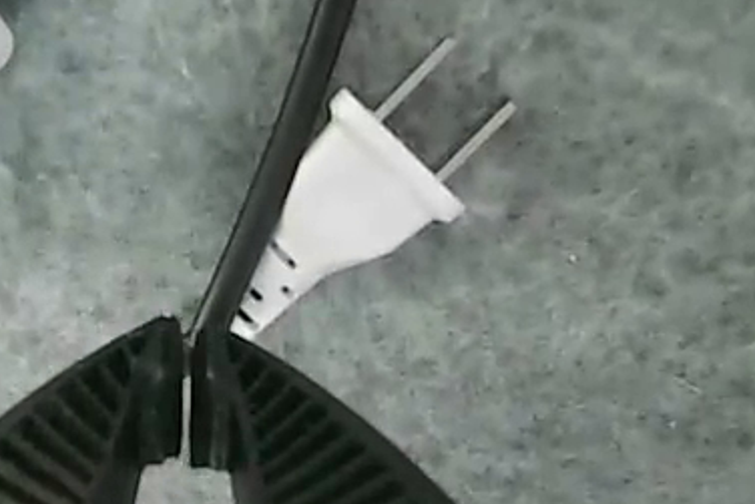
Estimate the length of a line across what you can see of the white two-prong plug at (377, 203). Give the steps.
Actual span ≈ 2.0 cm
Edge pixels: (299, 164), (425, 227)
Span in the image = √((425 - 299)² + (227 - 164)²) = 141 px
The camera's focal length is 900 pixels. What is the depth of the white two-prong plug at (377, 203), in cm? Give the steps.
Distance from the camera = focal length × actual span / span in the image = 900 × 2.0 / 141 = 12.8 cm
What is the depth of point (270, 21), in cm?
13.5
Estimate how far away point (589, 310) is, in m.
0.14
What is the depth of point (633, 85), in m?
0.14
